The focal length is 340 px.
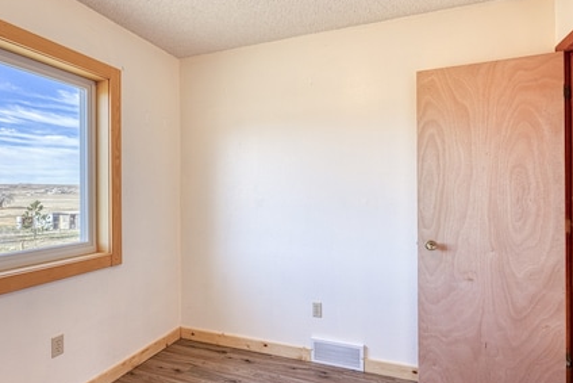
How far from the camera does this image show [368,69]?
2.40 m

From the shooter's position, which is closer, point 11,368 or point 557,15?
point 11,368

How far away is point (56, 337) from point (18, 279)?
0.44 m

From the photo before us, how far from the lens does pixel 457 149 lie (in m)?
2.09

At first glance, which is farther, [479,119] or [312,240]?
[312,240]

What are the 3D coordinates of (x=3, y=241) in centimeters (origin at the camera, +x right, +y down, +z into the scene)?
(-153, 27, 178)

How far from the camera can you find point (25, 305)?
1747mm

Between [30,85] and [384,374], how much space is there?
2905 mm

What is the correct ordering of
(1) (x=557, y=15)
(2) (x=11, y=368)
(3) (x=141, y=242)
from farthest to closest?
1. (3) (x=141, y=242)
2. (1) (x=557, y=15)
3. (2) (x=11, y=368)

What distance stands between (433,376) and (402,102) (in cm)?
180

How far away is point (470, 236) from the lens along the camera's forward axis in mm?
2061

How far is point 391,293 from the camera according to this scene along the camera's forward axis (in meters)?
2.35

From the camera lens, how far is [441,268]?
213 centimetres

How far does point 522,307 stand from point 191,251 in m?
2.41

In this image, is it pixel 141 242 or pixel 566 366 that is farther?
pixel 141 242

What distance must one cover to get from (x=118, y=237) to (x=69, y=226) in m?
0.30

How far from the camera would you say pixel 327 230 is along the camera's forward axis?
252cm

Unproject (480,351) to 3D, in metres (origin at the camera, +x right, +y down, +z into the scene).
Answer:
(1.16, 0.96, 2.04)

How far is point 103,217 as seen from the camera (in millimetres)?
2274

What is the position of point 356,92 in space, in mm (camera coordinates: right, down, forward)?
(496, -708, 2428)

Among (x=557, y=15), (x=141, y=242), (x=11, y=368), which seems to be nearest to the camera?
(x=11, y=368)

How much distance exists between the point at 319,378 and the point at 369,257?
2.94ft

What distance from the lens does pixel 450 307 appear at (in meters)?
2.10
